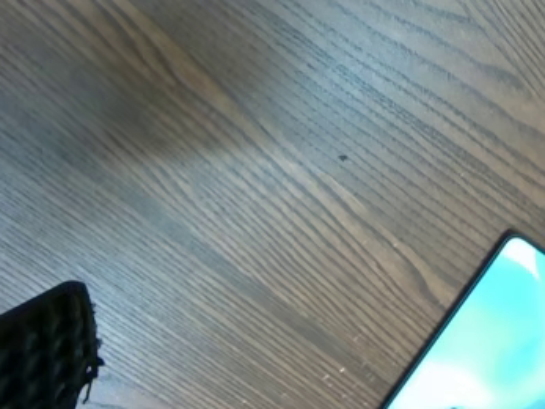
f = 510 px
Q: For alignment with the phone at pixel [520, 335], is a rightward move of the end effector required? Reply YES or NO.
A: YES
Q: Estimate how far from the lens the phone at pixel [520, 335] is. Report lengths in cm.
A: about 35.1cm
